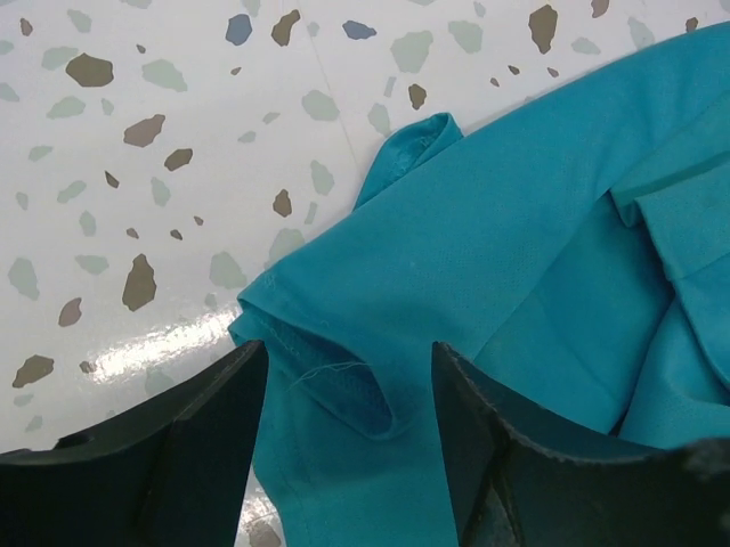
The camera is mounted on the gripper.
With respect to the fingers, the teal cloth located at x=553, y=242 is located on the right.
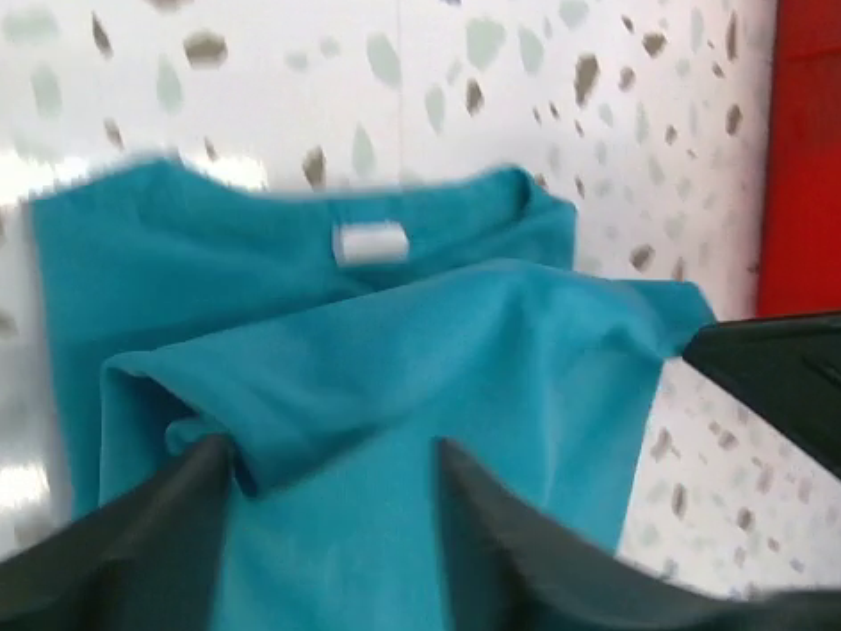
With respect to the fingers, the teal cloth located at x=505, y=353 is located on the right.
